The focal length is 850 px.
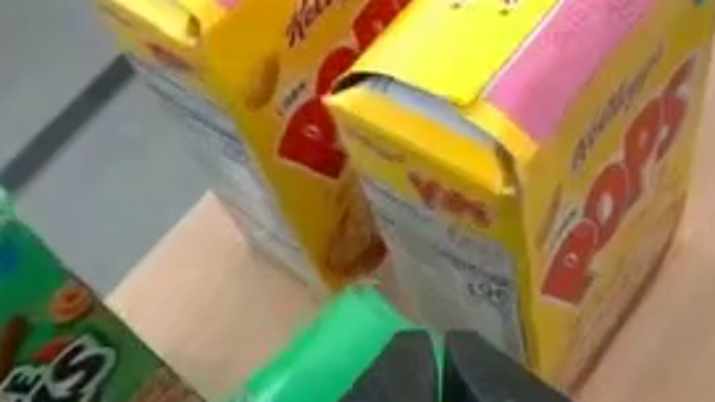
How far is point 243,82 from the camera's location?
18.0 cm

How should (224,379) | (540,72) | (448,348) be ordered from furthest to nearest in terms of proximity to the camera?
(224,379) → (540,72) → (448,348)

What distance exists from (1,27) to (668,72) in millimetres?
1983

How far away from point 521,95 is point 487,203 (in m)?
0.018

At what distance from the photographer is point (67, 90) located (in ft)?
5.803

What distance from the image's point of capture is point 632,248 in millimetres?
208

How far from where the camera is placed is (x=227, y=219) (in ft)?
0.948

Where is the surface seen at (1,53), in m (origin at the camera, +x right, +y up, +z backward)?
(-0.783, 0.323, -1.875)

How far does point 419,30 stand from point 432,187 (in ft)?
0.089

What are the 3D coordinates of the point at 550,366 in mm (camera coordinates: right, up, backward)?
(45, -39, -198)

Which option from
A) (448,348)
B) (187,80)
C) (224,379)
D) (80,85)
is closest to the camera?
(448,348)

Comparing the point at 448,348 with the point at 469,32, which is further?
the point at 469,32

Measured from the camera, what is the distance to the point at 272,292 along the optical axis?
27.1cm

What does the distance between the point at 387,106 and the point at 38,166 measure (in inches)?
65.21

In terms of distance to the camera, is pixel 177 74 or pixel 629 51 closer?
pixel 629 51

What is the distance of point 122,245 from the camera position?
152.8cm

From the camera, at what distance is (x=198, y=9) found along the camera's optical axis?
6.54 inches

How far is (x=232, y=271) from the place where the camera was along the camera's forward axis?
27.8cm

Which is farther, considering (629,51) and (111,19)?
(111,19)

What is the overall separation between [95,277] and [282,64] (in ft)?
4.578

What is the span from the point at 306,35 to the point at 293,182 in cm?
3.9

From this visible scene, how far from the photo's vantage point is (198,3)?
0.166 meters

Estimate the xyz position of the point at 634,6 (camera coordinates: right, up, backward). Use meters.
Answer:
(0.047, 0.033, -0.146)
